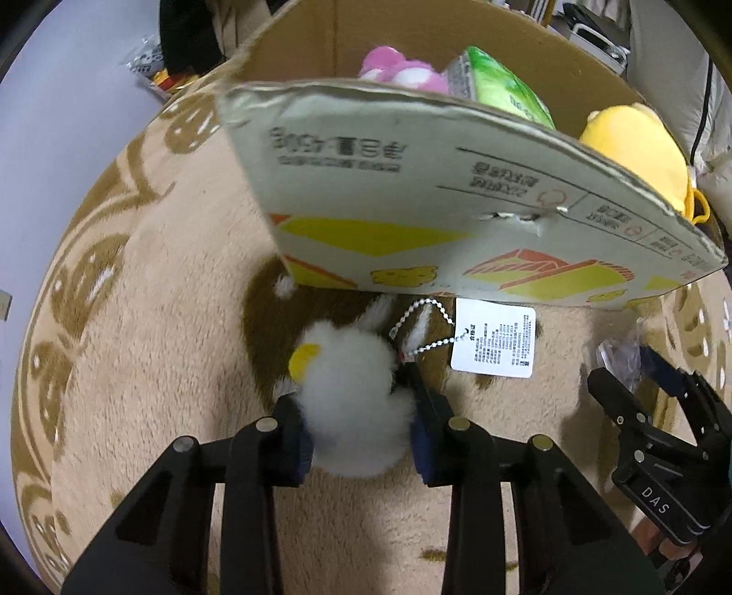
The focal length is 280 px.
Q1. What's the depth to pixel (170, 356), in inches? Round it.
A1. 5 in.

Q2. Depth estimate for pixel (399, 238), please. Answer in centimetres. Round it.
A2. 8 cm.

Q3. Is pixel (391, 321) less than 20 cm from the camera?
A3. Yes.

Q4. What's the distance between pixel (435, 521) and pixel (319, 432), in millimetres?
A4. 95 mm.

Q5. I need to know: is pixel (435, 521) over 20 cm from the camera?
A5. No.

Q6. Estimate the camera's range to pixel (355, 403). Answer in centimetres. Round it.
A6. 8 cm.

